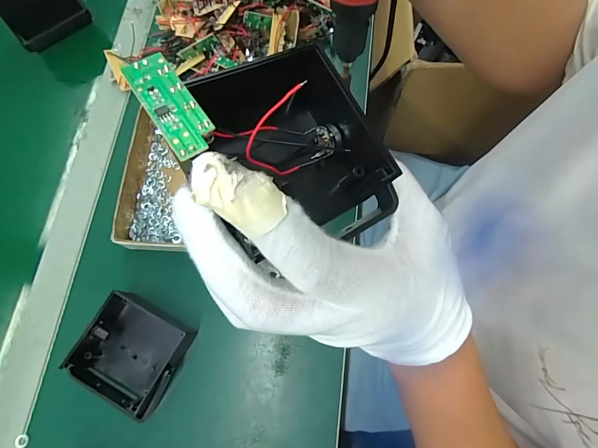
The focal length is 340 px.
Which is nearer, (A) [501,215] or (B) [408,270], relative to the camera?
(B) [408,270]

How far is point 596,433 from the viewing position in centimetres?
17.6

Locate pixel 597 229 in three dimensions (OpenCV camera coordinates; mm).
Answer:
(179, 3, 196)

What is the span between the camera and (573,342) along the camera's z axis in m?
0.18

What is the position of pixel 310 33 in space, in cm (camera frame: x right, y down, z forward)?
(1.6, -25.1, 44.1)

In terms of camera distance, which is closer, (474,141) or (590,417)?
(590,417)

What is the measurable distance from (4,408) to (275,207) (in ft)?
1.34

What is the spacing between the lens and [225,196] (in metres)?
0.10

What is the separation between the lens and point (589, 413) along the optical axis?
0.580ft

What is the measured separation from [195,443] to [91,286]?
195 millimetres

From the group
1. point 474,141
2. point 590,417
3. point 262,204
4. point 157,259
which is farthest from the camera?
point 474,141

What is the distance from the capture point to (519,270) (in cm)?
24.7

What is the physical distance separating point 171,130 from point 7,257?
1.01 metres

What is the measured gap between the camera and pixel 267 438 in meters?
0.33

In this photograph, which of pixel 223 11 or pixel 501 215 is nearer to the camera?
pixel 501 215

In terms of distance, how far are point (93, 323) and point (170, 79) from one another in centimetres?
28.9

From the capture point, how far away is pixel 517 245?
0.26 metres

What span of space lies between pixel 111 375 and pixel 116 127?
0.28 metres

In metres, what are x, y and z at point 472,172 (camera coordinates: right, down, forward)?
(0.187, -0.055, 0.354)

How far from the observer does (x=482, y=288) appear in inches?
11.19

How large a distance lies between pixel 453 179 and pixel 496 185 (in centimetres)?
20.7

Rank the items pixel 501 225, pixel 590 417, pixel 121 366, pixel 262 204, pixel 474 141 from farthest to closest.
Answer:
pixel 474 141 → pixel 121 366 → pixel 501 225 → pixel 590 417 → pixel 262 204

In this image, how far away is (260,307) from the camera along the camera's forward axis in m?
0.13
